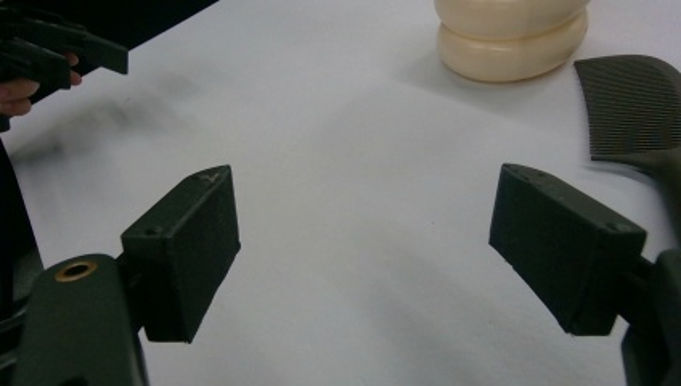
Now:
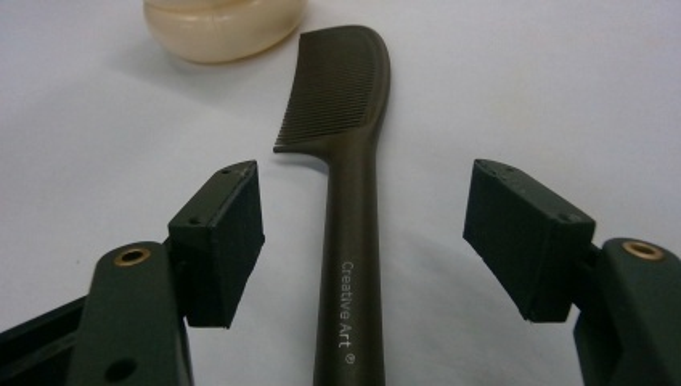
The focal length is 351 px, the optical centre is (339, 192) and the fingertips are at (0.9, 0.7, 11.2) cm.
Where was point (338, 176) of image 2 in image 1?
[676, 185]
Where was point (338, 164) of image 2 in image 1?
[672, 177]
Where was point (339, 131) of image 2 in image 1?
[659, 147]
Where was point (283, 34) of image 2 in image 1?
[561, 61]
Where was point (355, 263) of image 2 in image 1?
out of view
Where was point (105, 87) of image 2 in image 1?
[400, 95]
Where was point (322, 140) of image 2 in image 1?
[644, 154]
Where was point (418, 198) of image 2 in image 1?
out of view
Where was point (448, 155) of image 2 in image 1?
out of view
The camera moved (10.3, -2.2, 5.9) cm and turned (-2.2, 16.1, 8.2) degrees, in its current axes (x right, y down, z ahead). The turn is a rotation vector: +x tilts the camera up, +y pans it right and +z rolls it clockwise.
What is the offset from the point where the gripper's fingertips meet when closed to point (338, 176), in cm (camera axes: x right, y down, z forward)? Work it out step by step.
In image 1: (676, 185)
Lens distortion: small
Without the rotation = (676, 185) rotated by (2.2, -16.1, -8.2) degrees = (520, 141)
Shift in x = 520 - 338 = 182 px
Pixels from centre = 520 - 339 = 181 px
Depth = (focal length * move right - pixels from centre * move ahead) / shift = (351 * 10.3 - 181 * 5.9) / 182 = (3615.3 - 1067.9) / 182 = 2547.4 / 182 = 14.0 cm
Right of the camera = (x - centre x) * depth / focal length = (338 - 339) * 14.0 / 351 = 0.0 cm
Down from the camera = (y - centre y) * depth / focal length = (176 - 192) * 14.0 / 351 = -0.6 cm
Offset = (right, down, depth) - fingertips = (0.0, -0.6, 14.0) - (0.9, 0.7, 11.2) = (-0.9, -1.3, 2.8) cm
Between the fingers? no
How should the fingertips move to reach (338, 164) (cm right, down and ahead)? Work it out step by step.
In image 1: (672, 177)
Lens distortion: small
Without the rotation = (672, 177) rotated by (2.2, -16.1, -8.2) degrees = (517, 135)
Shift in x = 517 - 338 = 179 px
Pixels from centre = 517 - 339 = 178 px
Depth = (focal length * move right - pixels from centre * move ahead) / shift = (351 * 10.3 - 178 * 5.9) / 179 = (3615.3 - 1050.2) / 179 = 2565.1 / 179 = 14.3 cm
Right of the camera = (x - centre x) * depth / focal length = (338 - 339) * 14.3 / 351 = 0.0 cm
Down from the camera = (y - centre y) * depth / focal length = (164 - 192) * 14.3 / 351 = -1.1 cm
Offset = (right, down, depth) - fingertips = (0.0, -1.1, 14.3) - (0.9, 0.7, 11.2) = (-0.9, -1.8, 3.1) cm
Between the fingers? no
